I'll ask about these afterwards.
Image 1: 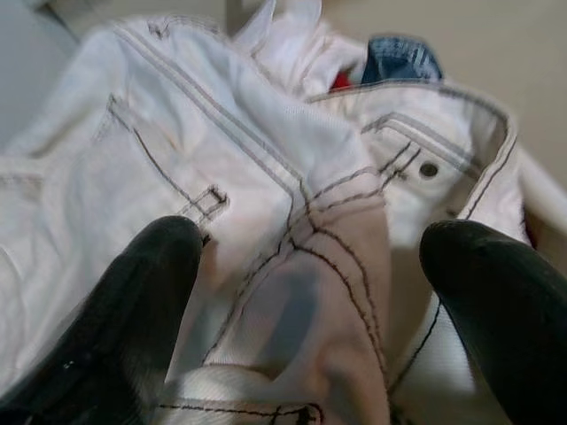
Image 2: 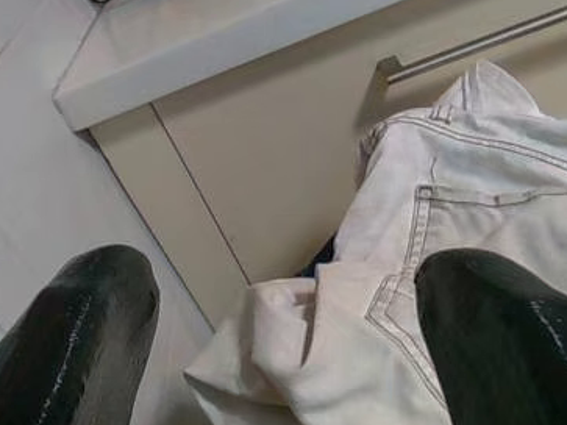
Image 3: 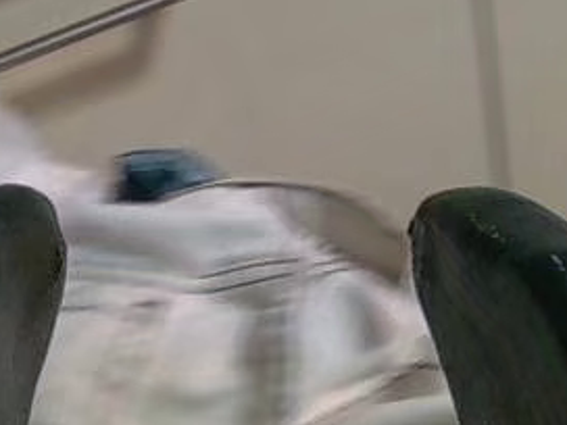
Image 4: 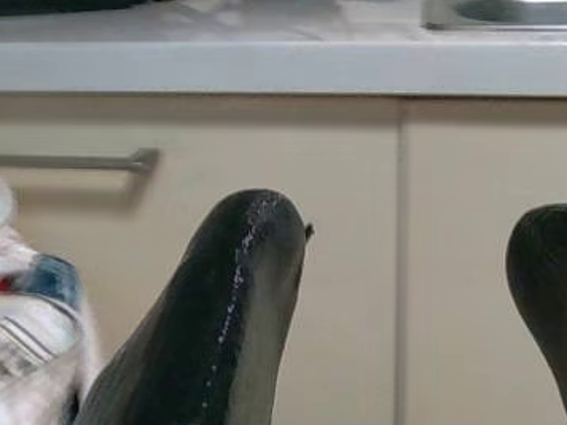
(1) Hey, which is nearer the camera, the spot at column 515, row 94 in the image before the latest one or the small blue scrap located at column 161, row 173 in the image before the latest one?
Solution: The small blue scrap located at column 161, row 173 in the image before the latest one.
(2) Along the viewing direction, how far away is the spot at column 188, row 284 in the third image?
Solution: 28.0 cm.
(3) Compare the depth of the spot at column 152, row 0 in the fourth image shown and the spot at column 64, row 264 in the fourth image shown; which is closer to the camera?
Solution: The spot at column 64, row 264 in the fourth image shown.
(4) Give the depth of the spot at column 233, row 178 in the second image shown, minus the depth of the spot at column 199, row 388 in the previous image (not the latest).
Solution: 31.7 cm.
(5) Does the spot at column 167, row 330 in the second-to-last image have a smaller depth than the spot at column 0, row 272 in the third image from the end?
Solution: Yes.
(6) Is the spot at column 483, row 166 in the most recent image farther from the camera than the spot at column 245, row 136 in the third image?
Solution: No.
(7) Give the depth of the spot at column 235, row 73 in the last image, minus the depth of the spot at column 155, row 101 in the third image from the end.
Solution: -7.9 cm.
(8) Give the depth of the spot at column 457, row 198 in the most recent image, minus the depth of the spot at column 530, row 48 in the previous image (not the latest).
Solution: -11.8 cm.
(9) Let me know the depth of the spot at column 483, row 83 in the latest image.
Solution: 39.2 cm.
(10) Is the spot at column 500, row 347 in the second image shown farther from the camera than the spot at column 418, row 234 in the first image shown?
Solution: No.
